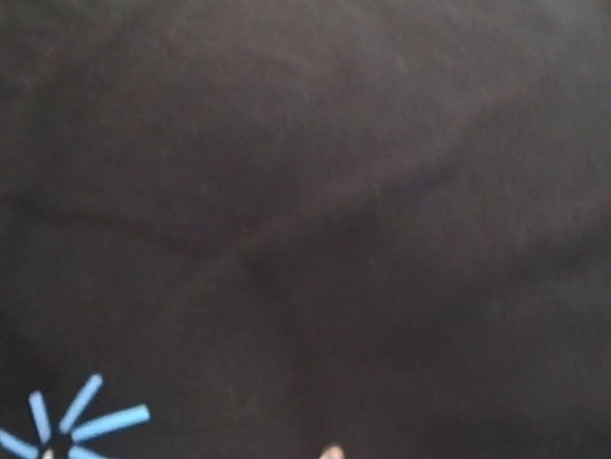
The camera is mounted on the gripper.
Query: How far off is the spot at <255, 280> from whoever took this picture (mm)? No need to be exact. Answer in a sentence.
Result: I'd estimate 244 mm.
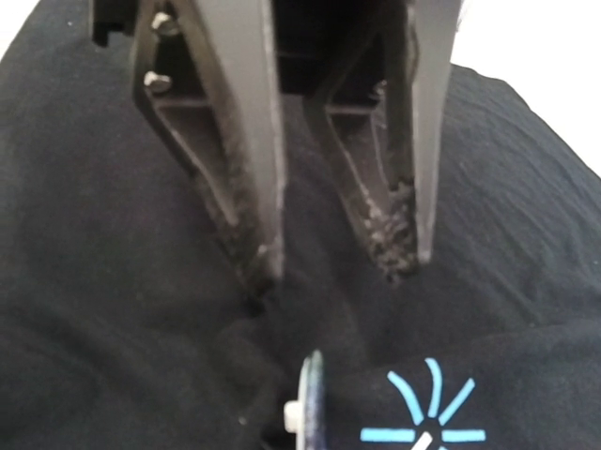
Query: How far off is the spot at <126, 172> from whoever took this picture (mm)? No need to be exact. Answer in a sentence.
Result: I'd estimate 199 mm.
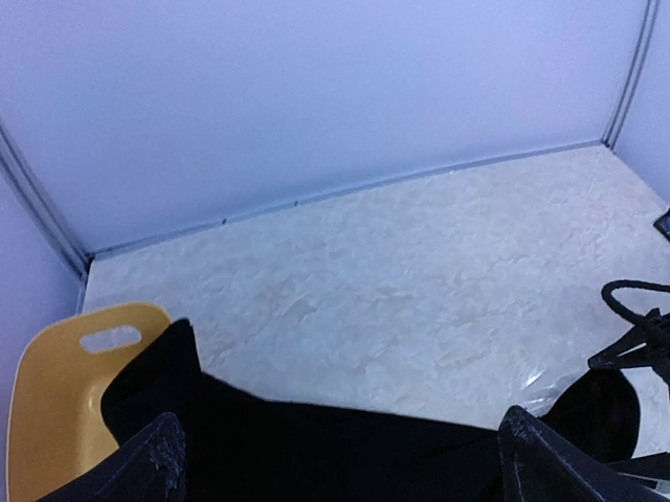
Query: How far off is the spot at <148, 223> from whoever took this picture (mm)? No need to be exact. Answer in a sentence.
Result: I'd estimate 555 mm.
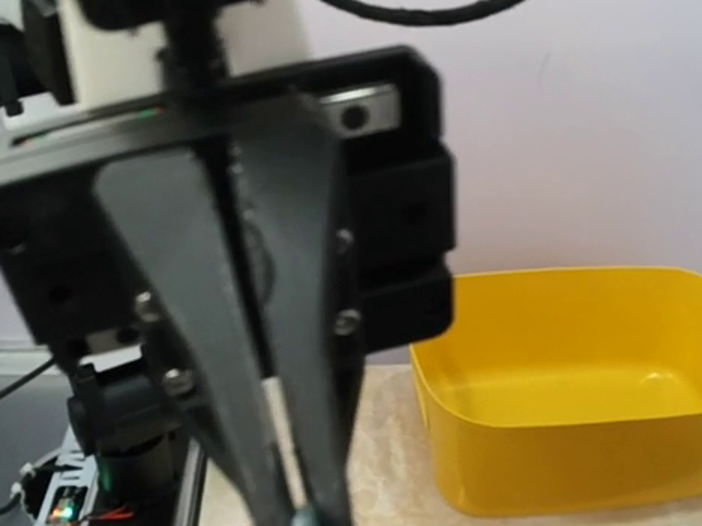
Query: How far off is the spot at <324, 283> from whoever took this picture (mm)? No need to be exact. Answer in a sentence.
Result: I'd estimate 122 mm.
